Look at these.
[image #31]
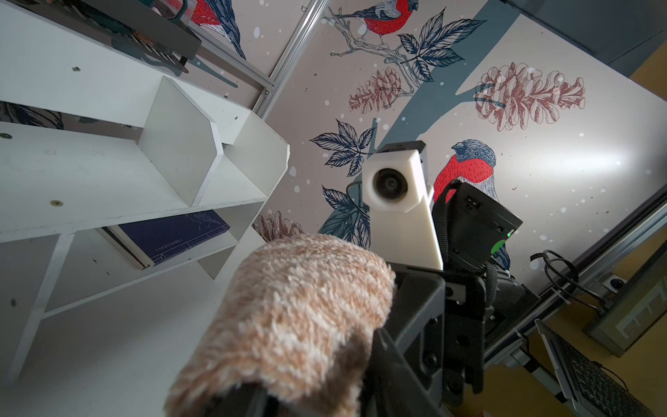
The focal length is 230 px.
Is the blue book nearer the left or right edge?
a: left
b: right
a
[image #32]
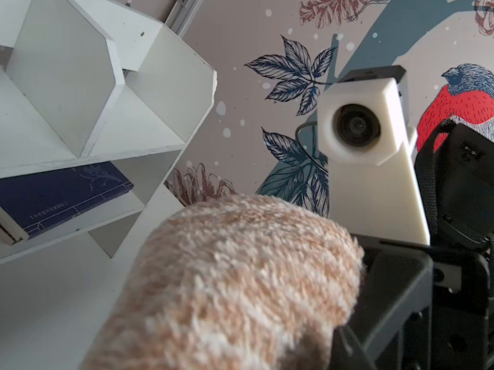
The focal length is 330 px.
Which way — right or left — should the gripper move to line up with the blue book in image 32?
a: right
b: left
b
